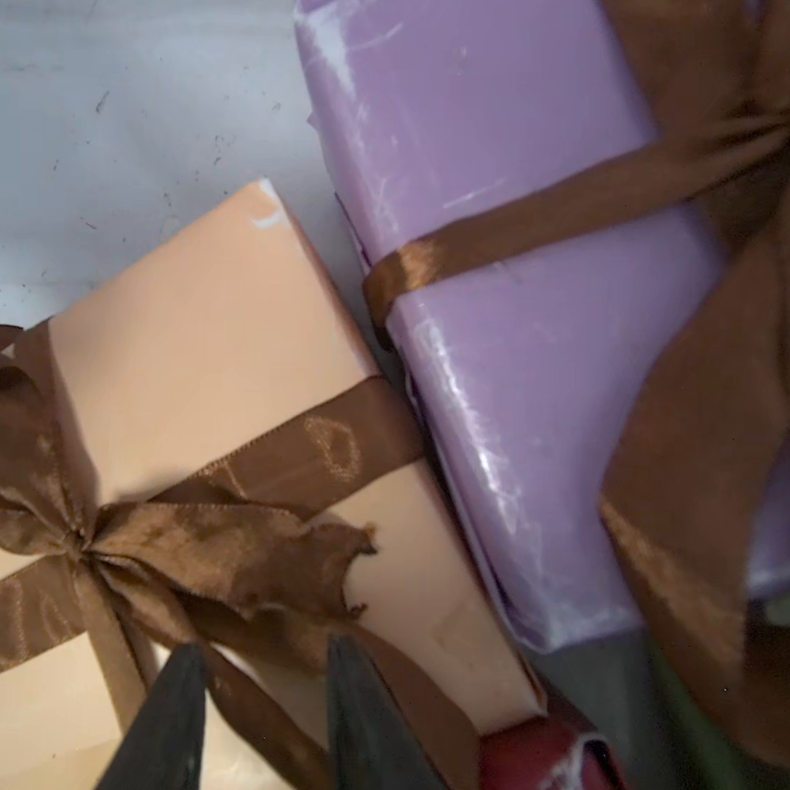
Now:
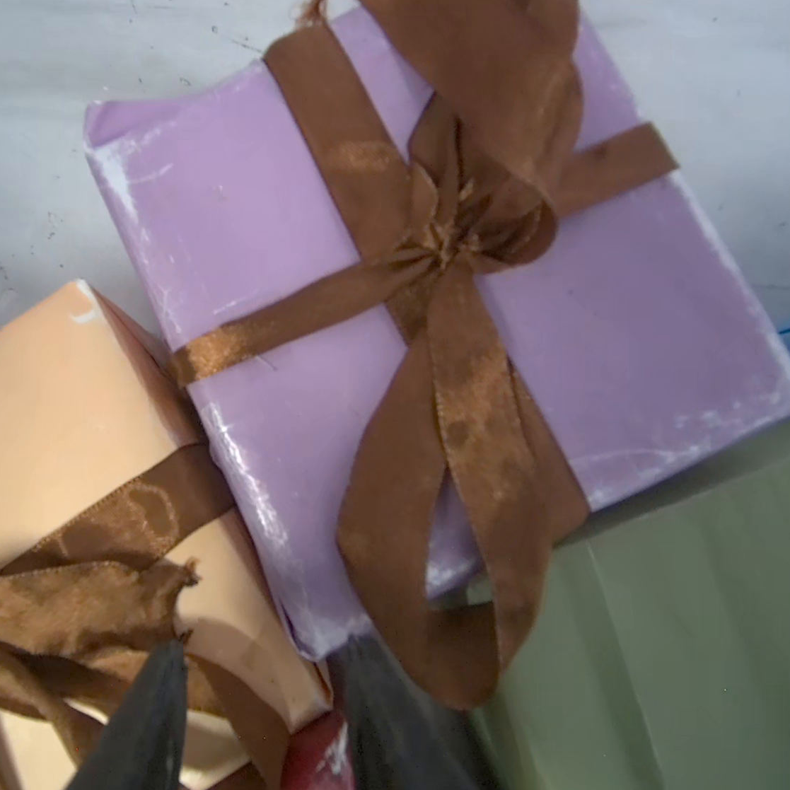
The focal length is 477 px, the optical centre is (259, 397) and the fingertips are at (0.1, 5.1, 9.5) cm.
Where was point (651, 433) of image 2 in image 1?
out of view
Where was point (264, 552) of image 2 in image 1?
[481, 509]
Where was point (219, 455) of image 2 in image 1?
[433, 383]
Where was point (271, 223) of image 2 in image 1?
[530, 93]
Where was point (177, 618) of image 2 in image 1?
[348, 587]
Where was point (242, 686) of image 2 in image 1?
[418, 672]
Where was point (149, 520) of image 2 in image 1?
[332, 455]
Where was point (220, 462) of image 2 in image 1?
[432, 394]
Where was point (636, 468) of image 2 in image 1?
out of view
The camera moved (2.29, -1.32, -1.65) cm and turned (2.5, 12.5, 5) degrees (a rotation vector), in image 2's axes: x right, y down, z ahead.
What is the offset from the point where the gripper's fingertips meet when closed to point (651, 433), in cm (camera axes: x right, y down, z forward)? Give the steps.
Same point in image 1: out of view, so can't triangulate
Estimated depth ≈ 11.0 cm
Right of the camera = (x - centre x) · depth / focal length = (651 - 259) · 11.0 / 477 = 9.0 cm
Down from the camera = (y - centre y) · depth / focal length = (433 - 397) · 11.0 / 477 = 0.8 cm
From the fingertips = (right, down, depth) - fingertips = (9.0, 0.8, 11.0) - (0.1, 5.1, 9.5) = (8.9, -4.3, 1.5) cm
Would the fingertips close on that exact spot? no
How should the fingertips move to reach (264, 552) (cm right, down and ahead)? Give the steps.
Same point in image 1: (481, 509)
Lens distortion: small
Corrected for the turn = (481, 509) rotated by (-2.5, -12.5, -5) degrees = (375, 508)
Shift in x = 375 - 264 = 111 px
Pixels from centre = 375 - 259 = 116 px
Depth = (focal length · move right - pixels from centre · move ahead) / shift = (477 · 2.29 - 116 · (-1.65)) / 111 = (1092.33 - (-191.4)) / 111 = 1283.73 / 111 = 11.6 cm
Right of the camera ≈ 0.1 cm
Down from the camera ≈ 3.5 cm
From the fingertips = (right, down, depth) - fingertips = (0.1, 3.5, 11.6) - (0.1, 5.1, 9.5) = (0.0, -1.6, 2.1) cm
Would the fingertips close on that exact spot? no
